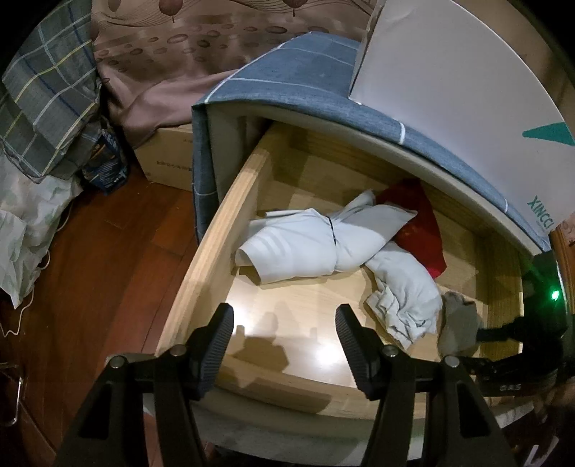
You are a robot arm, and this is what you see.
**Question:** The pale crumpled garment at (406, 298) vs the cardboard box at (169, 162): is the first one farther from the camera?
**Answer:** No.

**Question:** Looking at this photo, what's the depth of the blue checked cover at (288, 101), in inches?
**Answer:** Close to 4.6 inches.

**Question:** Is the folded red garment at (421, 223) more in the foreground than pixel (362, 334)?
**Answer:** No.

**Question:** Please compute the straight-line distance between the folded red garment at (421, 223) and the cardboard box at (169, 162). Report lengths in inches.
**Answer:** My estimate is 23.7 inches.

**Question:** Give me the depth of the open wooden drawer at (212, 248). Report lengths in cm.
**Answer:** Somewhere near 14.9 centimetres.

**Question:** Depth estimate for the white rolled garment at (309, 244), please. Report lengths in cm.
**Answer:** Roughly 19.1 centimetres.

